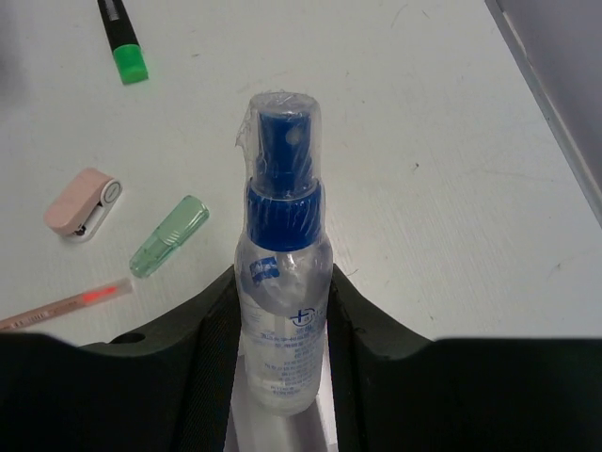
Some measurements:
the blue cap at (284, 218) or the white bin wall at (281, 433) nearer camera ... the blue cap
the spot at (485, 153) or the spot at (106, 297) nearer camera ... the spot at (106, 297)
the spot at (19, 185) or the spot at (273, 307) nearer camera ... the spot at (273, 307)
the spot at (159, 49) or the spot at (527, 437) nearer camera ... the spot at (527, 437)
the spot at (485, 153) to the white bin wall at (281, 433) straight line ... 34.2 cm
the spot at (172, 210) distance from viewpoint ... 34.5 cm
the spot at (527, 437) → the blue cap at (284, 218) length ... 8.6 cm
